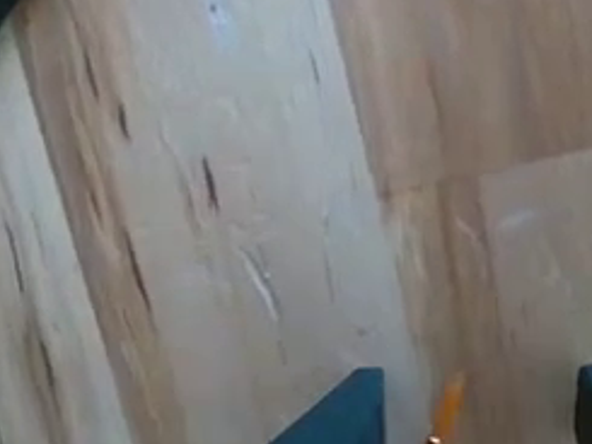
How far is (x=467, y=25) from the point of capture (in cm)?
10.4

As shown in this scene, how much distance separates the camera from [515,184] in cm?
10.4

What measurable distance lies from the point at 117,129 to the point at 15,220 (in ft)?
0.07

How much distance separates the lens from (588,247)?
0.337 ft

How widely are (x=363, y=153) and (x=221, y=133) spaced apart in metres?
0.02

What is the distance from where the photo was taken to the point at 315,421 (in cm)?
8.5

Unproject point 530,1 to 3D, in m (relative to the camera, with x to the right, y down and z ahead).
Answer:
(0.031, -0.029, 0.102)

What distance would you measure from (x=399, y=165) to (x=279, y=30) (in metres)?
0.03

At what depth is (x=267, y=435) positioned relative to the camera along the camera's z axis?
0.376 ft

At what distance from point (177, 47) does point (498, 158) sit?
0.05m

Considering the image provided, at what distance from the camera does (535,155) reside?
0.339ft

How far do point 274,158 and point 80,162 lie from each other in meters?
0.03

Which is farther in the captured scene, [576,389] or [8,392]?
[8,392]

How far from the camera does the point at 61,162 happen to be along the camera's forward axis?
4.61 inches

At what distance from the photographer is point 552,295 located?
0.10 m

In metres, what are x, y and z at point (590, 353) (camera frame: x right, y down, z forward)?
(0.041, 0.018, 0.104)

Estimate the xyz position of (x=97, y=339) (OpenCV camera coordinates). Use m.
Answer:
(-0.028, 0.017, 0.118)

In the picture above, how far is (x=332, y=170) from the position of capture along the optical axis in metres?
0.11

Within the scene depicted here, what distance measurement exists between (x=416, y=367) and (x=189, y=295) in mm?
34

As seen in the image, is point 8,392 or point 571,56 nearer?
point 571,56
